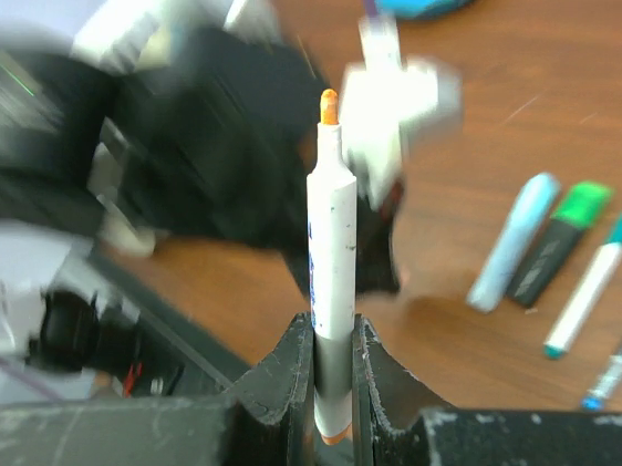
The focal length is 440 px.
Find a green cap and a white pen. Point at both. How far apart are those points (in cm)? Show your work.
Green cap: at (587, 198), depth: about 32.5 cm
White pen: at (609, 255), depth: about 31.2 cm
Difference in the image plane: about 4.4 cm
Depth difference = 32.5 - 31.2 = 1.3 cm
Straight-line distance = sqrt(difference in the image plane^2 + depth difference^2) = sqrt(4.4^2 + 1.3^2) = 4.6 cm
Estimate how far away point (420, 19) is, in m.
0.507
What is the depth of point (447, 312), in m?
0.367
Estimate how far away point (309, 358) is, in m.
0.105
